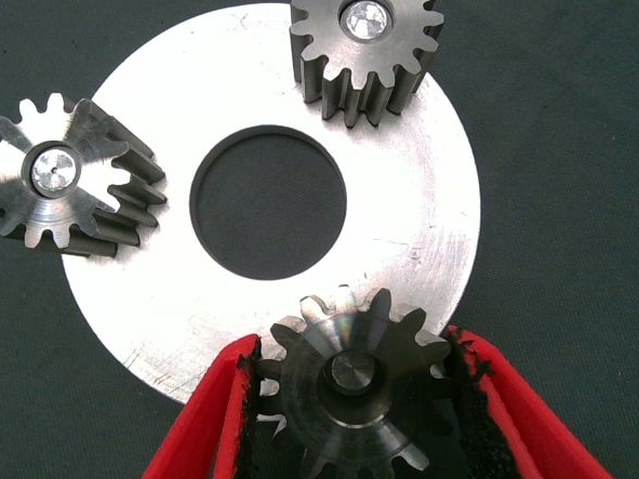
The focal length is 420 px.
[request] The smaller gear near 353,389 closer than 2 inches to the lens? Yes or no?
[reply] no
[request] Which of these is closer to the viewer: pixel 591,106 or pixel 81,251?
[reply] pixel 81,251
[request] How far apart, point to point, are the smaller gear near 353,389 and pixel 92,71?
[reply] approx. 5.6 inches
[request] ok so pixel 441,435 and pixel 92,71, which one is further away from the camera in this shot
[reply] pixel 92,71
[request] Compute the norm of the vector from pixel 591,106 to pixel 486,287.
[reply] approx. 3.0 inches
